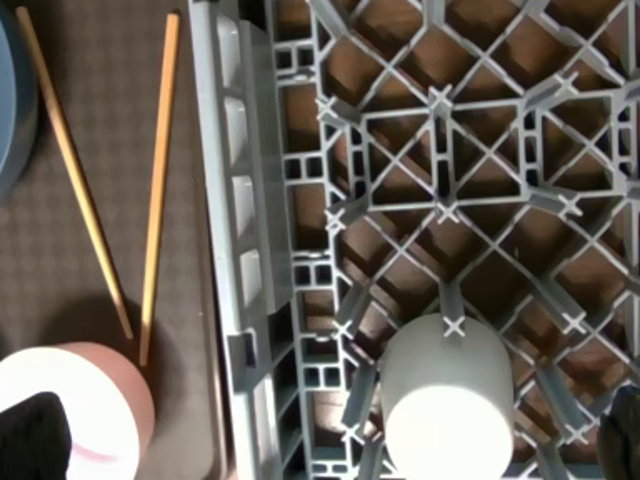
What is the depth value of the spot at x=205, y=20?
Roughly 0.253 m.

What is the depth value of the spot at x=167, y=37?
Roughly 0.354 m.

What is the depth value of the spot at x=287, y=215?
Roughly 0.342 m.

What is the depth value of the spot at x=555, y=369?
Roughly 0.316 m.

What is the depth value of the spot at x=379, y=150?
Roughly 0.333 m.

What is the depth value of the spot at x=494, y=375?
Roughly 0.264 m.

